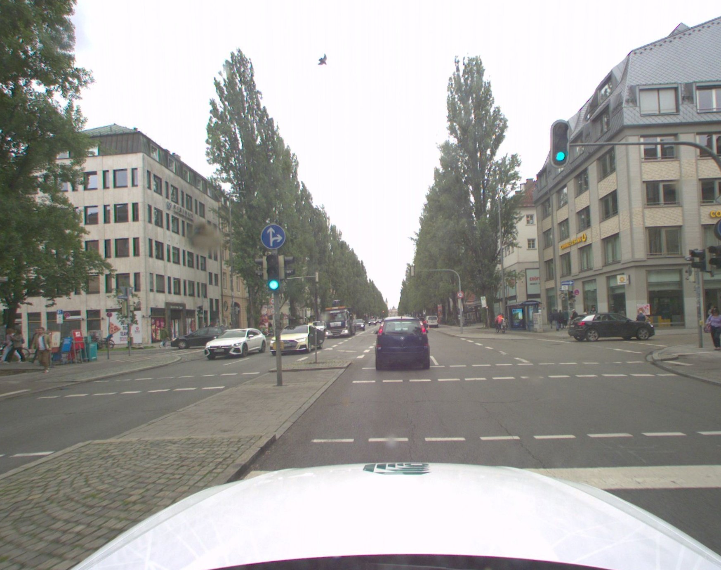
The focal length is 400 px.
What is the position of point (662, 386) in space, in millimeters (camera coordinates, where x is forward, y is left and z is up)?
(7857, -6405, -2114)

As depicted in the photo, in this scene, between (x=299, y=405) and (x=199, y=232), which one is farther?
(x=199, y=232)

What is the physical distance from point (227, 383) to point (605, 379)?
9.70 meters

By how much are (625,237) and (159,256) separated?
4268cm

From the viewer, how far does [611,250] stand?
3151cm

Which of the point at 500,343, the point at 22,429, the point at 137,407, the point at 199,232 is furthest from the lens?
the point at 199,232

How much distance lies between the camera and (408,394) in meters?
8.03

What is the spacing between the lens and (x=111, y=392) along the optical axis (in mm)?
10809

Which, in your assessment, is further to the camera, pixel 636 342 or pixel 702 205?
pixel 702 205

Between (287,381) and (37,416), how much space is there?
4.83m

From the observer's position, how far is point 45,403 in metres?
9.77

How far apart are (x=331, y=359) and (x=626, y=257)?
982 inches

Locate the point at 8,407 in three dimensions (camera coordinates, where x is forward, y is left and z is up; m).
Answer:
(9.67, 7.99, -2.81)

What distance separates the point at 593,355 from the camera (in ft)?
46.3

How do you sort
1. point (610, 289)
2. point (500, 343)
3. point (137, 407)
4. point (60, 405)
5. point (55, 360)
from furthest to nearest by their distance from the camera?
point (610, 289) > point (500, 343) > point (55, 360) > point (60, 405) > point (137, 407)

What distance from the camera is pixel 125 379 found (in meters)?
13.8

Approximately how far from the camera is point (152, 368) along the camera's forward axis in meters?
17.2

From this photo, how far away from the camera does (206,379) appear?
12.4 m

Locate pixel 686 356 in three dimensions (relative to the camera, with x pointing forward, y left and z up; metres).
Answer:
(12.47, -10.99, -2.38)

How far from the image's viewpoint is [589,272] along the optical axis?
34332 mm

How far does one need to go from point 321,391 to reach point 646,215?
2977 centimetres

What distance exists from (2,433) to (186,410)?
2.70 m
